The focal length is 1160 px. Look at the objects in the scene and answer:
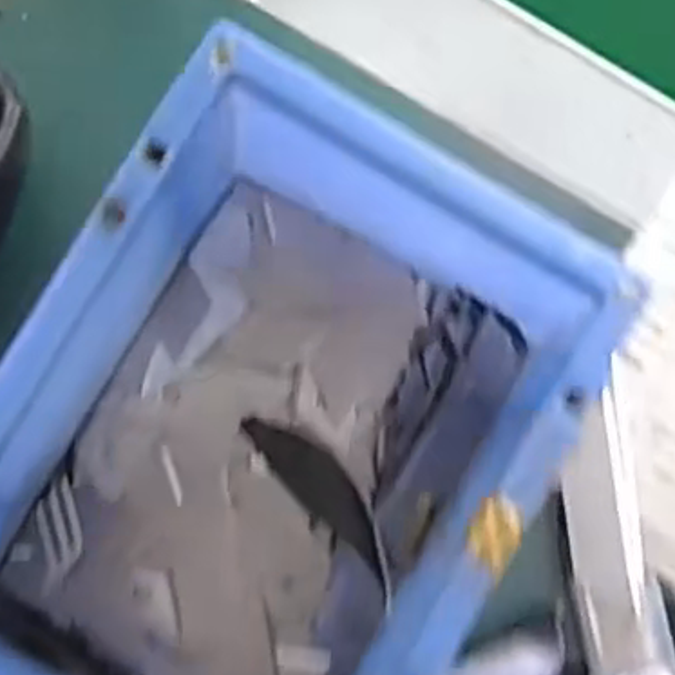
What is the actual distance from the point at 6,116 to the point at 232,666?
0.154 metres

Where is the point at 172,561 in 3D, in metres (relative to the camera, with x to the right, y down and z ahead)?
(-0.045, 0.061, 0.311)

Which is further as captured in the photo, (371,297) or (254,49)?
(371,297)

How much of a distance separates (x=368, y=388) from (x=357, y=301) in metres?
0.025

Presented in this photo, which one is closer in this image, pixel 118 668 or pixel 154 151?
pixel 154 151

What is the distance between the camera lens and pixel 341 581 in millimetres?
311

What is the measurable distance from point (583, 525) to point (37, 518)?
5.97 inches

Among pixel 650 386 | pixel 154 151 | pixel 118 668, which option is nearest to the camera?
pixel 154 151

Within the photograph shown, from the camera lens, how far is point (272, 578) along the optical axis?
31.3 cm

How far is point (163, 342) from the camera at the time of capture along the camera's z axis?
0.322 m

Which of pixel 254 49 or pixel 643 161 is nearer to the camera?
pixel 254 49

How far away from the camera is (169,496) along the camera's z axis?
0.314m

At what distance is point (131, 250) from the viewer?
0.270 metres

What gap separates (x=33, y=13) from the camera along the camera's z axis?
344 millimetres

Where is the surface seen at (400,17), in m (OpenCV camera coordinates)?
(0.019, -0.094, 0.353)

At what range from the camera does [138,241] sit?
270mm

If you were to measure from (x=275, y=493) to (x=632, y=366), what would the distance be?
111 mm

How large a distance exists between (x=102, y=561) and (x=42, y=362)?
7.7 cm

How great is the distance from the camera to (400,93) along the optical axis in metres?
0.349

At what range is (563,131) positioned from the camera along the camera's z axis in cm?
34.9

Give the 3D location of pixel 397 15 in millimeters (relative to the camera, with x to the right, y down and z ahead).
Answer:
(18, -94, 353)

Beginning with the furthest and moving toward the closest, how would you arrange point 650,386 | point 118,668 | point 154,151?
point 650,386, point 118,668, point 154,151
